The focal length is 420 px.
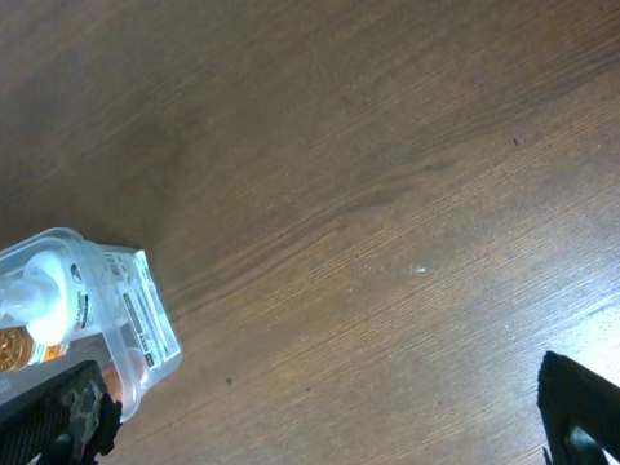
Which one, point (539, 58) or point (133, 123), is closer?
point (539, 58)

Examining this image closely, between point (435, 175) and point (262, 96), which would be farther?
point (262, 96)

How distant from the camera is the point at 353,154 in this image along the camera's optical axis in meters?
0.343

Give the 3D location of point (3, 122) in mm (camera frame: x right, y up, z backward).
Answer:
(-290, 104, -389)

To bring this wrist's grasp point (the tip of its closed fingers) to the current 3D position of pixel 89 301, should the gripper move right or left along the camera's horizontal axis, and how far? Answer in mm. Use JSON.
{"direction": "left", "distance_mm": 149}

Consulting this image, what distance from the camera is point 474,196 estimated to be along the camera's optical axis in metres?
0.329

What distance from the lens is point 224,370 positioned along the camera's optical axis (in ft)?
1.155

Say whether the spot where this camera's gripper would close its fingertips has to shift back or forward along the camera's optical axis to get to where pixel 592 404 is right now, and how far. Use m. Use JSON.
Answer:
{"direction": "back", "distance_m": 0.022}

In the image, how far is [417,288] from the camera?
33.3 centimetres

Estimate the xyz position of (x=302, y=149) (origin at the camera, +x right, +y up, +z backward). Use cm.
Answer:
(-0.6, 6.9, -34.9)

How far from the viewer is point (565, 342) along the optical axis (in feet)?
1.041

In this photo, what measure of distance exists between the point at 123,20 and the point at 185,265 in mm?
231

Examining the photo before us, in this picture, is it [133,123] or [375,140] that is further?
[133,123]

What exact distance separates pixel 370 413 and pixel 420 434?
0.042 metres

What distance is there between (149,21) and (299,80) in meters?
0.151

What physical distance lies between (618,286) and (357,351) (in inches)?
7.95

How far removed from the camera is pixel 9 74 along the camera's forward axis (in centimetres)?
38.9

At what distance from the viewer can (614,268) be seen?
314 mm

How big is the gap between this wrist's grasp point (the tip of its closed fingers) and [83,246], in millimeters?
241

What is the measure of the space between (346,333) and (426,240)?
0.098 meters

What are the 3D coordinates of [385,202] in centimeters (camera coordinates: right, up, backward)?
(6.1, 2.4, -33.9)

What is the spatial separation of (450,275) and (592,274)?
0.104 m

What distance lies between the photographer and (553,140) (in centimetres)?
32.3

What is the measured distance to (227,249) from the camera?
35.5 centimetres

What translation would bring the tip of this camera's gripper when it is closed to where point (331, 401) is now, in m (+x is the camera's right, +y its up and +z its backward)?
(0.019, -0.102, -0.245)
